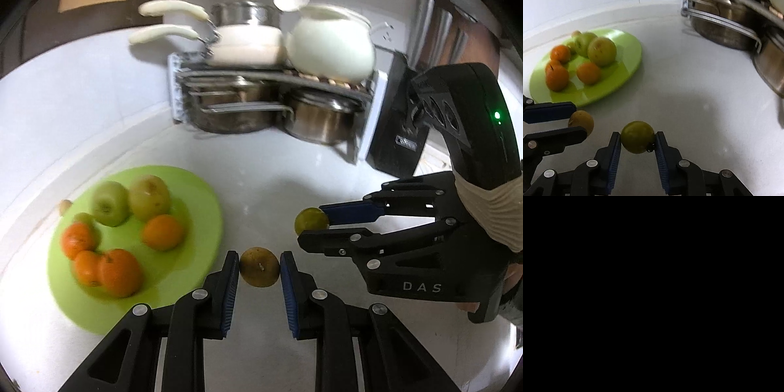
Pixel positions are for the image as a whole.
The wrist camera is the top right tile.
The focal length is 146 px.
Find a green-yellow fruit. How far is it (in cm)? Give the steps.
Location: (638, 136)
Edge pixels: (620, 137), (655, 137)
Apparent size = 655 - 620 = 35 px
Physical size ≈ 2.8 cm
Depth = focal length * physical size / apparent size = 146 * 2.8 / 35 = 11.7 cm
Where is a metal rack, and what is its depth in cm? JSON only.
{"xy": [722, 20], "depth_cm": 20.6}
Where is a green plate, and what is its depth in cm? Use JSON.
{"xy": [628, 52], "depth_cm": 24.2}
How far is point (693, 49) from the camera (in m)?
0.259
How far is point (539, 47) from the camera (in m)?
0.354
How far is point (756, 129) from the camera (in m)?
0.143
